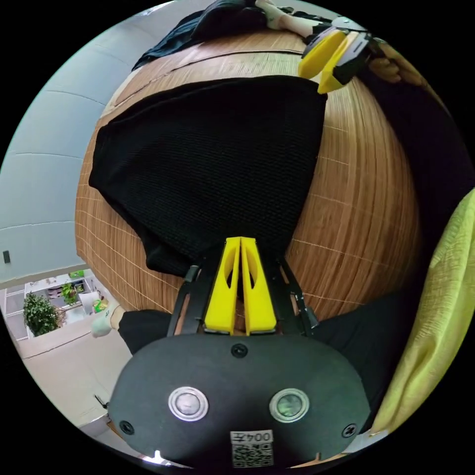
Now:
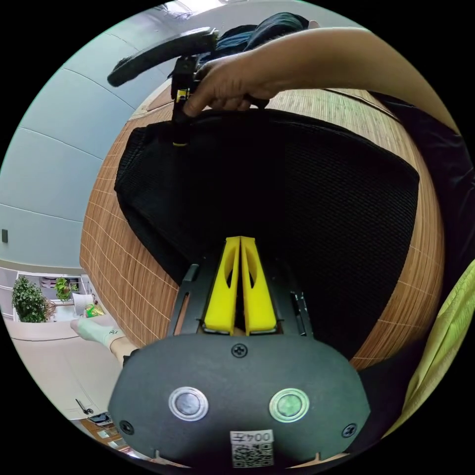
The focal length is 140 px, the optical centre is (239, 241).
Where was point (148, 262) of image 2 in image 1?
[121, 225]
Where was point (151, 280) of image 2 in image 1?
[124, 238]
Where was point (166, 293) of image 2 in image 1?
[133, 244]
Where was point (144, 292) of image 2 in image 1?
[121, 250]
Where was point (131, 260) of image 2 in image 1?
[111, 229]
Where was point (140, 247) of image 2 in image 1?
[116, 216]
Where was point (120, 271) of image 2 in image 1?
[106, 242]
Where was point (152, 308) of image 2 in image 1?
[127, 261]
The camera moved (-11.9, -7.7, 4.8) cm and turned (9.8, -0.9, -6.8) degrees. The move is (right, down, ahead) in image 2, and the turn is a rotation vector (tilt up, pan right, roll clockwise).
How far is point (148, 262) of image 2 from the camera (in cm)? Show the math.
Same point in image 1: (121, 225)
Lens distortion: too large to triangulate
Depth by eye: about 27.2 cm
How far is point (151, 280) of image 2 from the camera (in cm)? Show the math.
Same point in image 1: (124, 238)
Lens distortion: too large to triangulate
Depth by eye: about 26.4 cm
